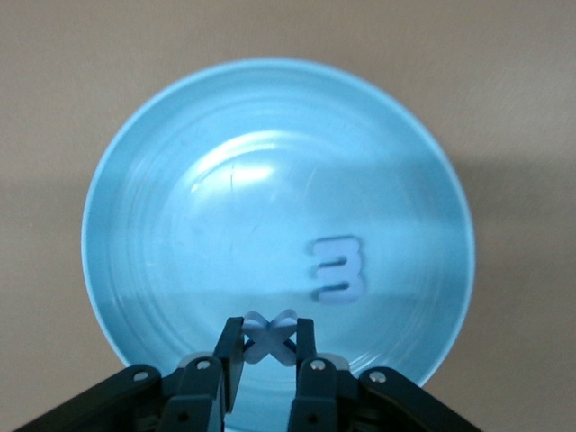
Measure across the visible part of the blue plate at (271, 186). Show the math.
Physical span ≈ 19.1 cm
Opposite edges: (84, 211), (470, 226)
Span in the image = √((470 − 84)² + (226 − 211)²) = 386 px
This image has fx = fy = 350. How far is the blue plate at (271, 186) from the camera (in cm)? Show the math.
Depth = focal length × physical span / span in the image = 350 × 19.1 / 386 = 17.3 cm
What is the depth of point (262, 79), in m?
0.166
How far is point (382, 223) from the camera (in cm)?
18.5
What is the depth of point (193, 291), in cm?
20.5
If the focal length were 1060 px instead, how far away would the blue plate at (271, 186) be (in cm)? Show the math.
Depth = focal length × physical span / span in the image = 1060 × 19.1 / 386 = 52.5 cm
